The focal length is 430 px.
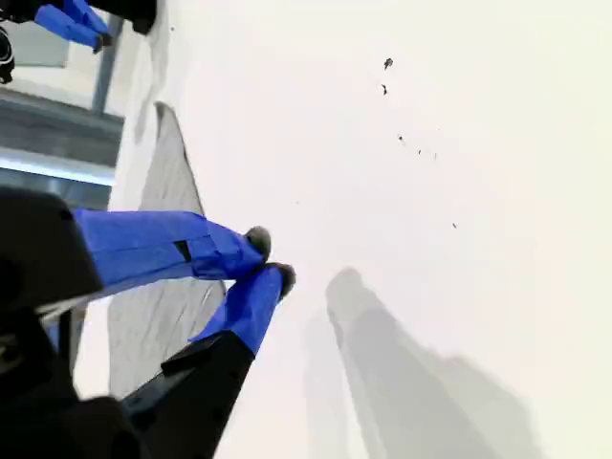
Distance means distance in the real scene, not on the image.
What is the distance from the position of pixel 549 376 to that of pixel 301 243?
0.373ft

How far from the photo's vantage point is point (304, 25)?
22.2 centimetres

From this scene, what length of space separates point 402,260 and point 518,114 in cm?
5.4

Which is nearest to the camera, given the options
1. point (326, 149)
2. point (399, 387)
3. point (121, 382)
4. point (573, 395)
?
point (573, 395)

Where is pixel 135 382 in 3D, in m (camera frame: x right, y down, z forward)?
(-0.167, 0.148, 0.416)

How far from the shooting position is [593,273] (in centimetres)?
9.4

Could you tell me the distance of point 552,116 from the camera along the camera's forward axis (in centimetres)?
10.6

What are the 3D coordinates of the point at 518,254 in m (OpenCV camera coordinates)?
(0.052, 0.006, 0.109)

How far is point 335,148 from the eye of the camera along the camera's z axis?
18.1 cm

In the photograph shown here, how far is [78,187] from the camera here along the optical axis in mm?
2470

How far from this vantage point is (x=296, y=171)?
205mm

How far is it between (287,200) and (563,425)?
0.14m

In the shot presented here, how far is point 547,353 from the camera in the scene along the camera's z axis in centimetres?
9.9

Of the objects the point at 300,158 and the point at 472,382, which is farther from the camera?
the point at 300,158

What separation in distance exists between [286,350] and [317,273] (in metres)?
0.04

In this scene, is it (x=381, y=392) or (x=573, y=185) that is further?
(x=381, y=392)

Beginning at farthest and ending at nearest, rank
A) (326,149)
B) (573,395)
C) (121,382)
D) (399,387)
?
(121,382), (326,149), (399,387), (573,395)

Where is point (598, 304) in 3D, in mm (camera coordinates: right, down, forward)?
(61, 16, 92)

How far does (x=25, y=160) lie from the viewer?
2.28 metres

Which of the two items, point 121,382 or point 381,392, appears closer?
point 381,392

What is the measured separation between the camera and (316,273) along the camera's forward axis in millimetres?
179

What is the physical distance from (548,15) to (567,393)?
0.09 metres

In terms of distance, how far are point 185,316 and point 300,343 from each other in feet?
0.51
